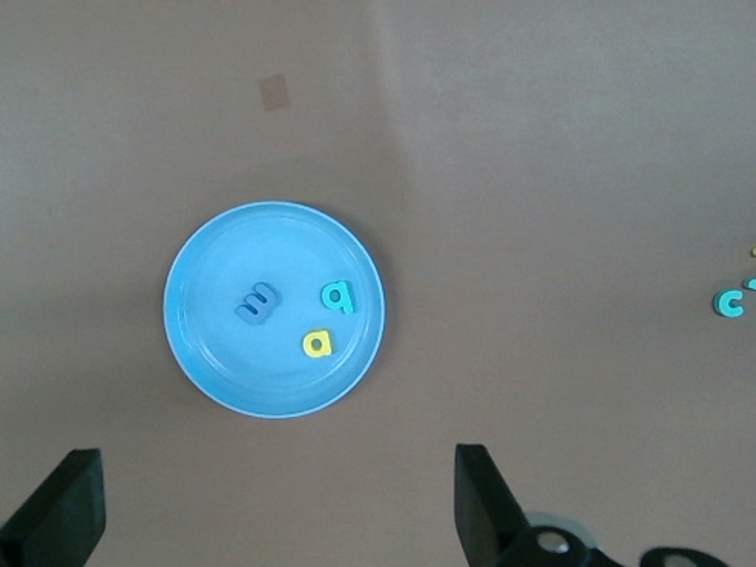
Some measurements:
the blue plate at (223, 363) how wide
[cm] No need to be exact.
20 cm

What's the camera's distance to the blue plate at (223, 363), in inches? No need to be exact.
22 in

